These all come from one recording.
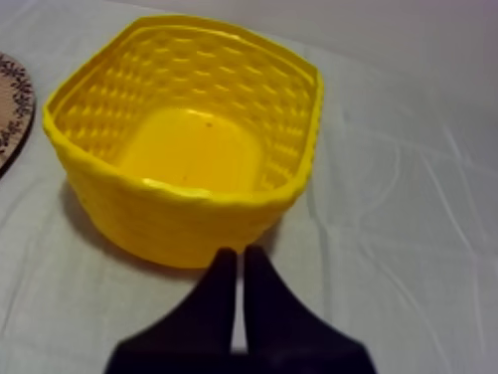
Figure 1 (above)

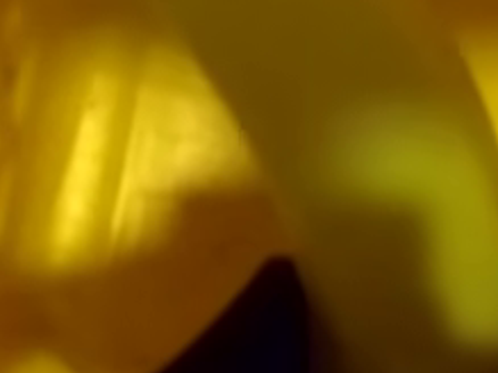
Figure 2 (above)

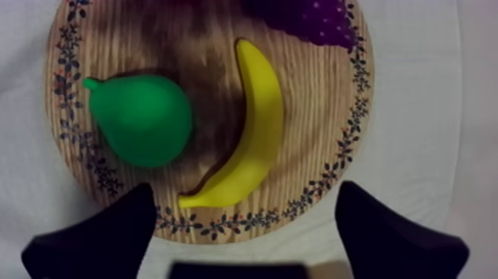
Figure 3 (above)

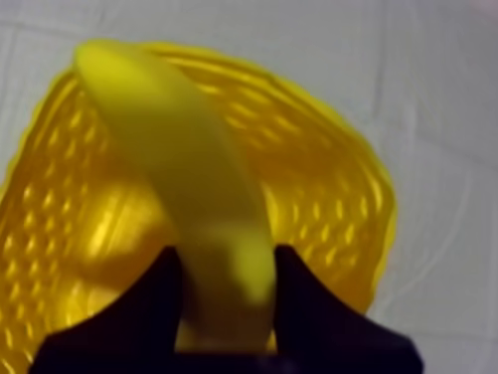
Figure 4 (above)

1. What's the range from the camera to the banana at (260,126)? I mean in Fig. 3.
The camera is 9 in from the banana at (260,126).
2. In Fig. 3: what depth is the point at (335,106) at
11 in, roughly.
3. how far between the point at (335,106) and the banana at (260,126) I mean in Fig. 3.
My estimate is 4 in.
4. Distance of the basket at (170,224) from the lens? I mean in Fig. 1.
Maybe 9 in.
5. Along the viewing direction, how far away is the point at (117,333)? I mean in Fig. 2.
8 in or so.
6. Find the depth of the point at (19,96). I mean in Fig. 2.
Estimated at 7 in.
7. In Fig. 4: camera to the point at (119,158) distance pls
Looks like 10 in.
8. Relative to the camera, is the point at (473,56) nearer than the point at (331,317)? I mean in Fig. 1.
No.
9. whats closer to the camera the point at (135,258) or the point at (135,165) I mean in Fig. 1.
The point at (135,258) is nearer the lens.
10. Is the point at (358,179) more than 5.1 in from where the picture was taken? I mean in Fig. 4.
Yes.
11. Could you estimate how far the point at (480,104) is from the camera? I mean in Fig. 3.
Its depth is about 13 in.
